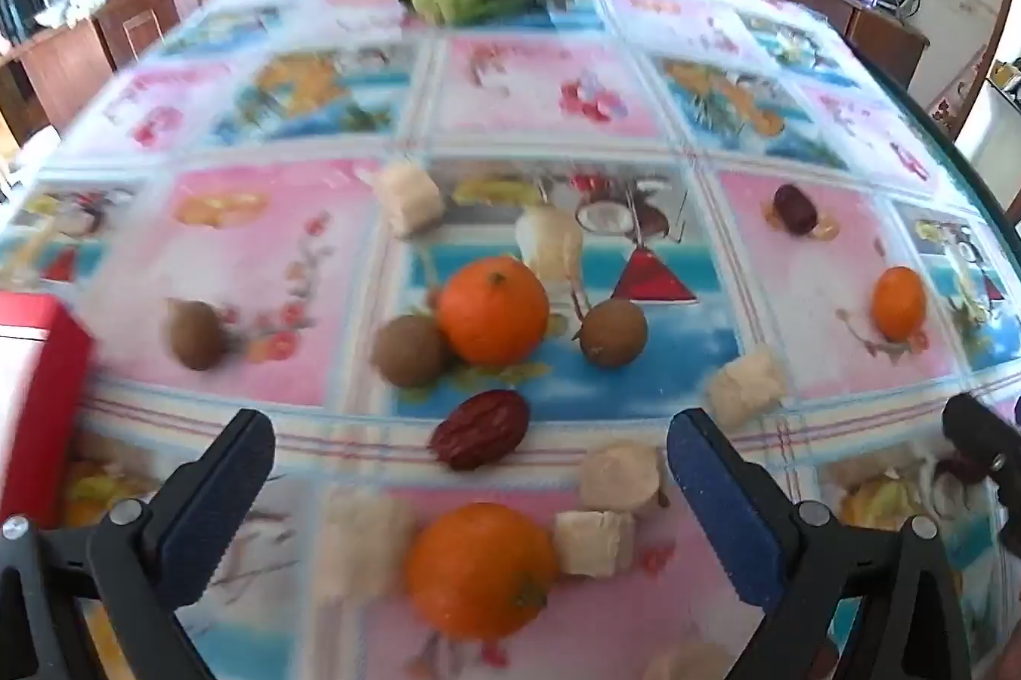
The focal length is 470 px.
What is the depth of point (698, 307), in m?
0.160
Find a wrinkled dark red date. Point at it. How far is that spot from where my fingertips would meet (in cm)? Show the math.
Where the fingertips would meet: at (468, 403), depth: about 13.1 cm
Wrinkled dark red date: at (489, 424), depth: about 12.1 cm
Forward = object depth - fingertip depth = 12.1 - 13.1 = -1.0 cm
Right of the fingertips: about 0.5 cm
Down from the fingertips: about 0.3 cm
Total distance = sqrt(forward^2 + right^2 + down^2) = sqrt((-1.0)^2 + 0.5^2 + 0.3^2) = 1.2 cm
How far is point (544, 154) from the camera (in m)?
0.214
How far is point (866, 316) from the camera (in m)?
0.153
